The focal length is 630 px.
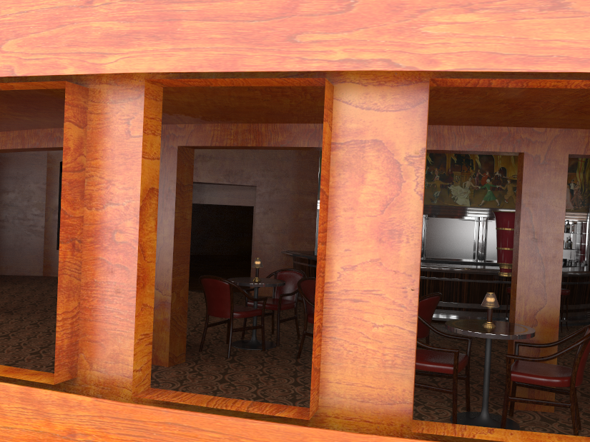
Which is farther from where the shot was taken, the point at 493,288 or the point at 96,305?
the point at 493,288

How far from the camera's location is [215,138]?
572cm

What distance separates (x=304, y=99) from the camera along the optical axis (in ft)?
14.0

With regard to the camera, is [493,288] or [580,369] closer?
[580,369]

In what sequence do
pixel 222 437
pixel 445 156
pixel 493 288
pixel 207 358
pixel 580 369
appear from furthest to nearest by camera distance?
pixel 445 156, pixel 493 288, pixel 207 358, pixel 580 369, pixel 222 437

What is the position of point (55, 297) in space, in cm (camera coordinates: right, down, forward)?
(-371, 119, 1000)

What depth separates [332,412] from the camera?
2797mm

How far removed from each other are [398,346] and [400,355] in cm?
4

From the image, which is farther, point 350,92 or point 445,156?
point 445,156

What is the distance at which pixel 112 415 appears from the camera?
2.87 meters

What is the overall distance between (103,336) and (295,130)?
282cm

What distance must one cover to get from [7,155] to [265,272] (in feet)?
18.8

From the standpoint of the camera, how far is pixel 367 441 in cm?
254

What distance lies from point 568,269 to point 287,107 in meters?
9.31

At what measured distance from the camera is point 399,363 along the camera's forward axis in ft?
8.94

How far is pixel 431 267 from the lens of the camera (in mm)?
11360

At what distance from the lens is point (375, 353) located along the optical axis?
9.02ft

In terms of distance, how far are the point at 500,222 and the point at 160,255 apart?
3821 mm

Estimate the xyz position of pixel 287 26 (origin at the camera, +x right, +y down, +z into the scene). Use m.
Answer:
(-0.03, -0.81, 2.63)

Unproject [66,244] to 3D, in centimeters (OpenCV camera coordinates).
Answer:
(-109, 11, 309)

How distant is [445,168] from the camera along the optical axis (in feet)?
47.2

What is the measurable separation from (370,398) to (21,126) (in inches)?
213

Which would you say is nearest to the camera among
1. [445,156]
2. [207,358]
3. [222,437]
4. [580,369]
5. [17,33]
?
[222,437]
